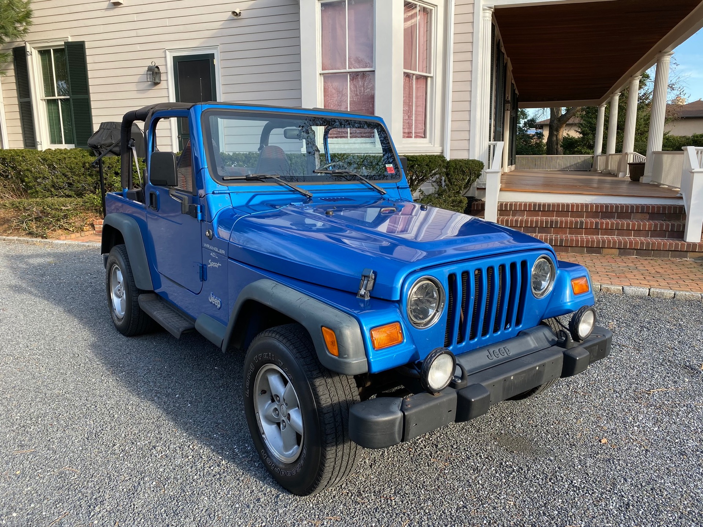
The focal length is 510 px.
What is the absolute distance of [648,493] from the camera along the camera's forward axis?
94.0 inches

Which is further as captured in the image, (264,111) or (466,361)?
(264,111)

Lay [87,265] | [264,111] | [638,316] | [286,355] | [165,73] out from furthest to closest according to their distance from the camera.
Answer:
[165,73] → [87,265] → [638,316] → [264,111] → [286,355]

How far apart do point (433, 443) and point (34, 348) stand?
3.29 m

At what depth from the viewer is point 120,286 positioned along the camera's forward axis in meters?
4.48

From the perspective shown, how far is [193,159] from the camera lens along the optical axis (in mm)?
3123

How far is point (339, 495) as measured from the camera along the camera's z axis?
2377 millimetres

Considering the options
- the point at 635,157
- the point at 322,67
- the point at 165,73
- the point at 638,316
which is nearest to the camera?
the point at 638,316

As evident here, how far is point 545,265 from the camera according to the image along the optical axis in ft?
8.84

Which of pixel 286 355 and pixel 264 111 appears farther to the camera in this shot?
pixel 264 111

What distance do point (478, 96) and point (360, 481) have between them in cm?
758

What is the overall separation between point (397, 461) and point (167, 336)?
2.58 meters

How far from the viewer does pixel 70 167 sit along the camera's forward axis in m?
9.91

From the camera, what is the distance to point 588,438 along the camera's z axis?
286cm

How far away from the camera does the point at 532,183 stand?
1112 centimetres

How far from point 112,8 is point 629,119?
1385 centimetres

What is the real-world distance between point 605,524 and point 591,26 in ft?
34.2

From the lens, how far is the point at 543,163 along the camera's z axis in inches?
1050

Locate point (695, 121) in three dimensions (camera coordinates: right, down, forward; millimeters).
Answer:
(26412, -10894, 39344)

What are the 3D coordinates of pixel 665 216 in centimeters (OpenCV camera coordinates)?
(477, -71, 778)

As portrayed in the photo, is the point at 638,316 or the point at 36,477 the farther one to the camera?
the point at 638,316

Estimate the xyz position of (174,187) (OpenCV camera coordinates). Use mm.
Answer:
(-1177, -502, 3400)

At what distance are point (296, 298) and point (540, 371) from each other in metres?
1.19
